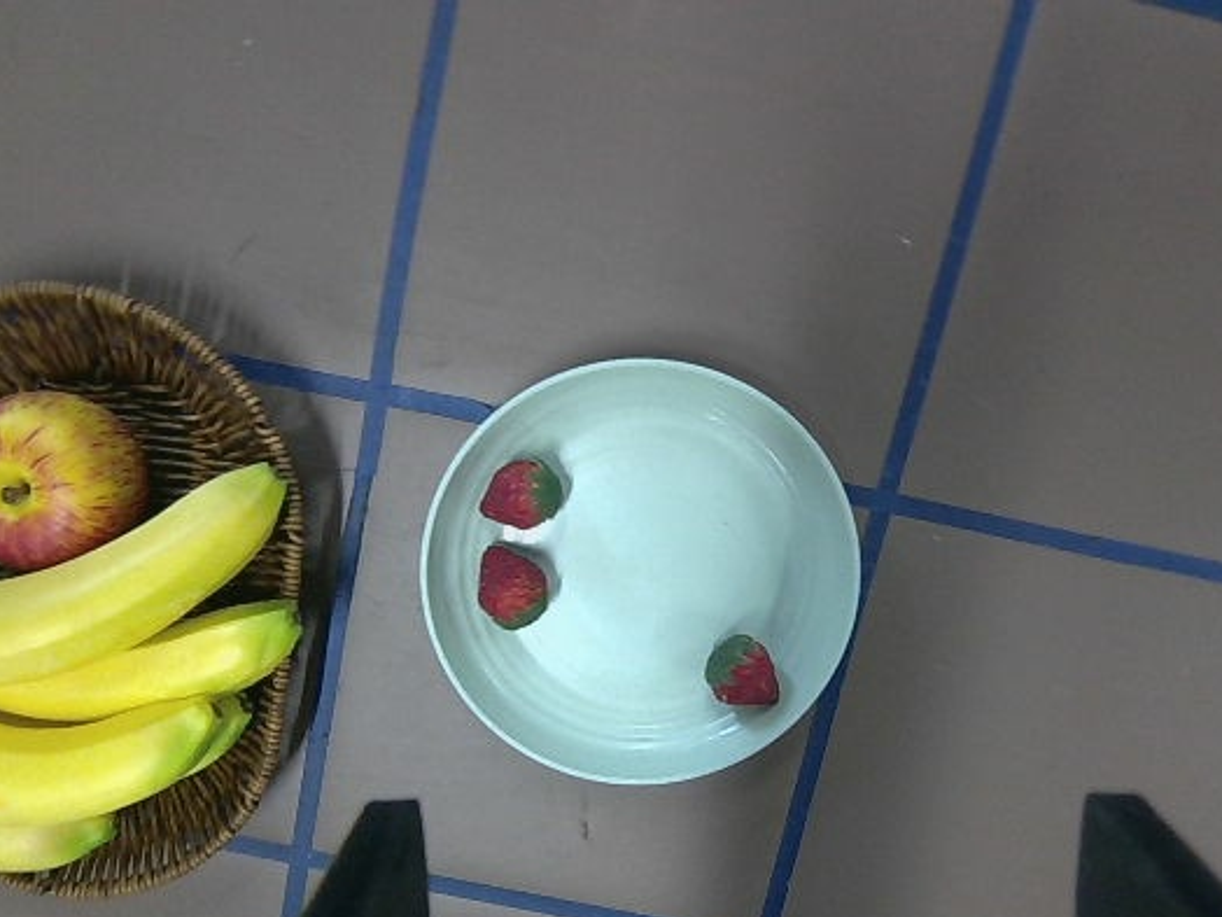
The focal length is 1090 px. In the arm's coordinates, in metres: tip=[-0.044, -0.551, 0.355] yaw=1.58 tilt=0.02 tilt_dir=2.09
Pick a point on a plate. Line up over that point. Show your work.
Plate: at (703, 526)
Going straight down, the gripper lands at: (699, 492)
Offset right in the picture: about 0.002 m
Offset up in the picture: about -0.016 m
Picture right, in the arm's axes = (cos(yaw), sin(yaw)) = (cos(1.58), sin(1.58)) = (-0.009, 1.000)
Picture up, in the arm's axes = (-sin(yaw), cos(yaw)) = (-1.000, -0.009)
Move = offset right * picture right + offset up * picture up = 0.002 * (-0.009, 1.000) + (-0.016) * (-1.000, -0.009) = (0.016, 0.002) m
Goal = tip + move = (-0.044, -0.551) + (0.016, 0.002) = (-0.028, -0.549) m
Distance to move = sqrt(0.016^2 + 0.002^2) = 0.016 m
Lined up to begin with (within 0.02 m)? 0.016 < 0.02, so yes
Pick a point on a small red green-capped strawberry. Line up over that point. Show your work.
Small red green-capped strawberry: at (738, 670)
Going straight down, the gripper lands at: (699, 492)
Offset right in the picture: about 0.016 m
Offset up in the picture: about -0.078 m
Picture right, in the arm's axes = (cos(yaw), sin(yaw)) = (cos(1.58), sin(1.58)) = (-0.009, 1.000)
Picture up, in the arm's axes = (-sin(yaw), cos(yaw)) = (-1.000, -0.009)
Move = offset right * picture right + offset up * picture up = 0.016 * (-0.009, 1.000) + (-0.078) * (-1.000, -0.009) = (0.078, 0.017) m
Goal = tip + move = (-0.044, -0.551) + (0.078, 0.017) = (0.034, -0.534) m
Distance to move = sqrt(0.078^2 + 0.017^2) = 0.080 m
Lined up to begin with (within 0.02 m)? 0.080 >= 0.02, so no
